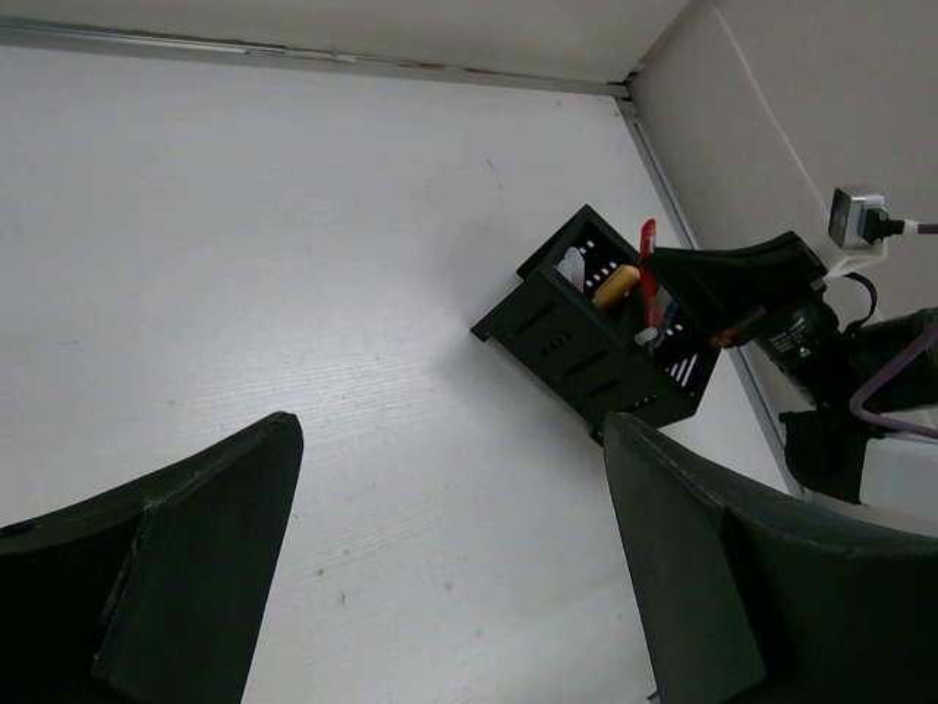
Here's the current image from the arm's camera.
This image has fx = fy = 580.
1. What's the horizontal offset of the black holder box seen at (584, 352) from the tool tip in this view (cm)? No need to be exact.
11 right
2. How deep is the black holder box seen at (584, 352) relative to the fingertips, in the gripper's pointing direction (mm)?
245
